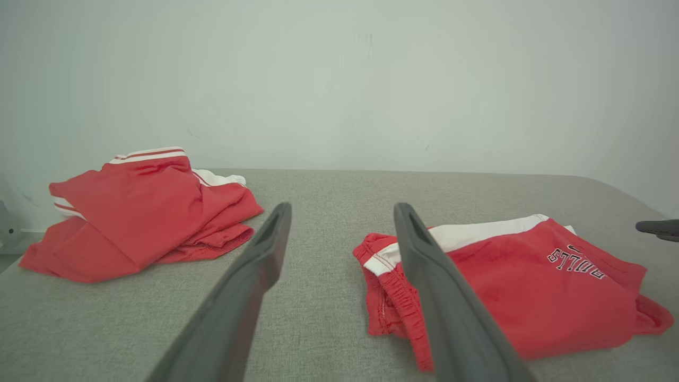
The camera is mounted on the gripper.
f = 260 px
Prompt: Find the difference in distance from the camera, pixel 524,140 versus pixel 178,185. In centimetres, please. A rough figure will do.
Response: About 39 cm.

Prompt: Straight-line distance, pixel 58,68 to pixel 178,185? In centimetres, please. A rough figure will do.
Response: About 49 cm.

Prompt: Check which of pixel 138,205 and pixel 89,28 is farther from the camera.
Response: Pixel 89,28.

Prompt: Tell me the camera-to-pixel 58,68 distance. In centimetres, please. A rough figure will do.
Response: About 49 cm.

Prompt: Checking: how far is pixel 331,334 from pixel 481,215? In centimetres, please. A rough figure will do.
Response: About 27 cm.

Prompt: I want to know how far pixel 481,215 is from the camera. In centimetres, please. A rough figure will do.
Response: About 36 cm.

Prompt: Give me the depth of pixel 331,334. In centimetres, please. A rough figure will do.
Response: About 21 cm.

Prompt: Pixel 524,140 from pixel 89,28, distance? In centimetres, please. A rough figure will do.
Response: About 102 cm.

